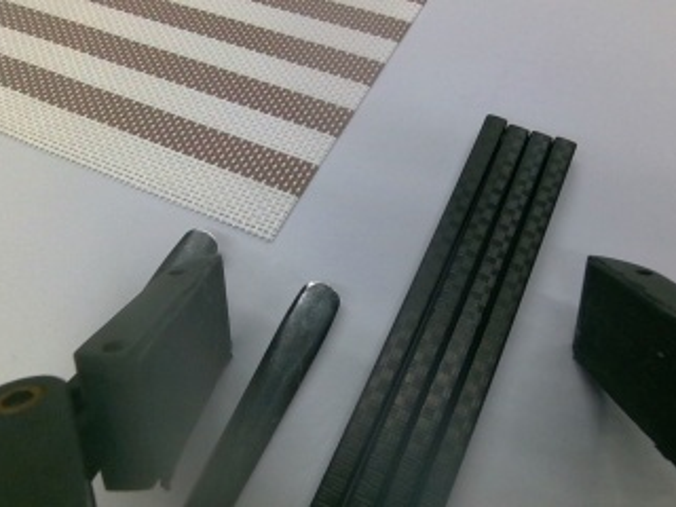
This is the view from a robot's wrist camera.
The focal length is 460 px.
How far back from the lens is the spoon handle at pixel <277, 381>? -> I'd estimate 0.096 m.
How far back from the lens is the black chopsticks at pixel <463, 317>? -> I'd estimate 0.098 m.
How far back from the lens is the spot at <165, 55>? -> I'd estimate 0.150 m.
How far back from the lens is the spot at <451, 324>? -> I'd estimate 0.097 m.
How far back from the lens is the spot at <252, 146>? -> I'd estimate 0.130 m.
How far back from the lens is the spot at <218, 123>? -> I'd estimate 0.135 m.
